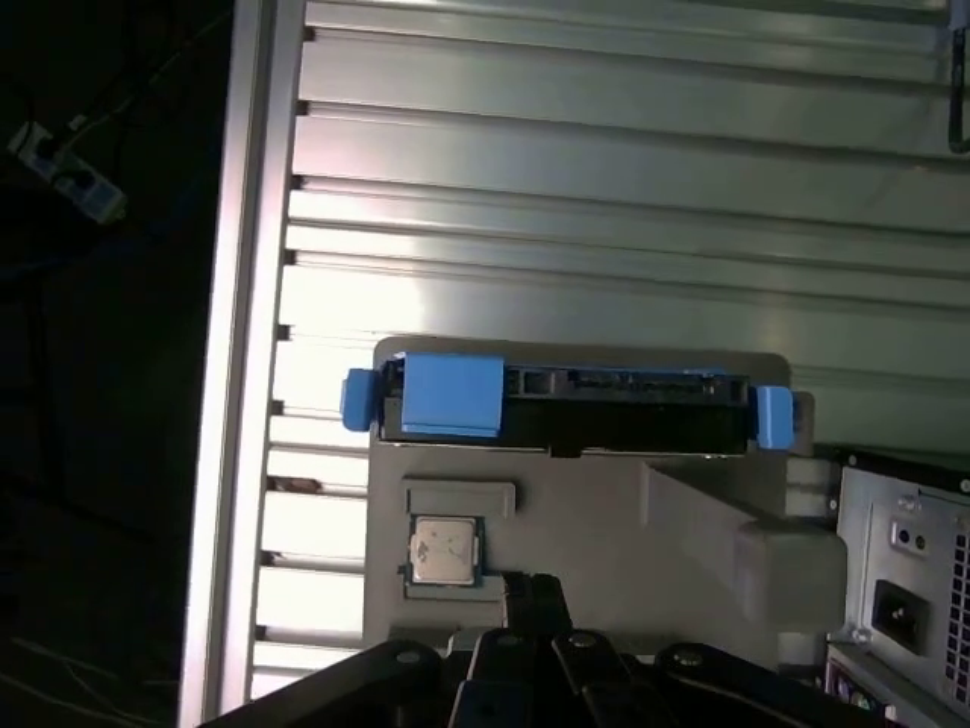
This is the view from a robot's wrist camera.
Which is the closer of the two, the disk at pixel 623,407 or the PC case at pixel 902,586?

The disk is in front.

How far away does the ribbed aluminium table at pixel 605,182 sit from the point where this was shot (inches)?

The camera is 12.6 inches from the ribbed aluminium table at pixel 605,182.

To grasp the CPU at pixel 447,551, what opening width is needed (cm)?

Around 3.7 centimetres across.

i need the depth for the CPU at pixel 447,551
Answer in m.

Close to 0.300 metres.

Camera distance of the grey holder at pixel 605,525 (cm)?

It's 31.1 centimetres away.

